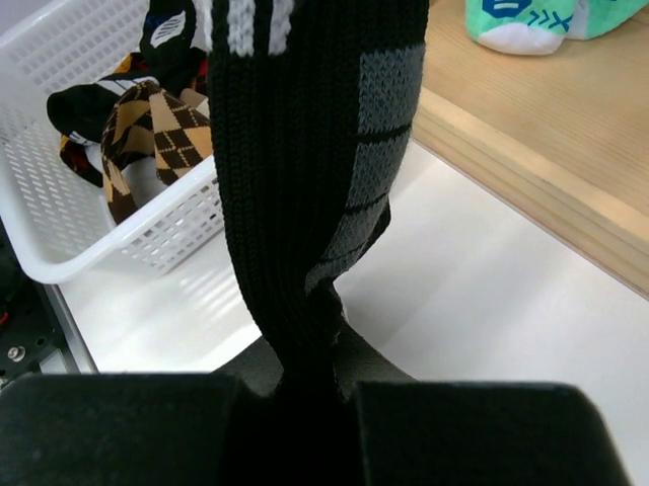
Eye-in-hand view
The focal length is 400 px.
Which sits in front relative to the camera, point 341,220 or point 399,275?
It's point 341,220.
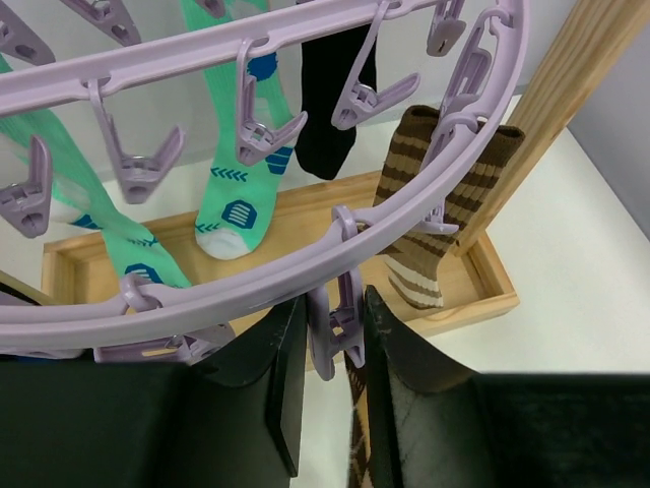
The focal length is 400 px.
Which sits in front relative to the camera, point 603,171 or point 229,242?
It's point 229,242.
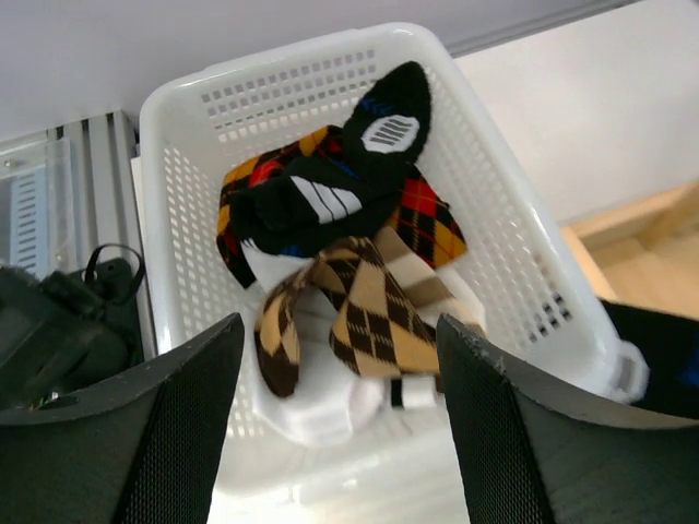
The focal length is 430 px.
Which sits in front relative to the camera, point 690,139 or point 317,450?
It's point 317,450.
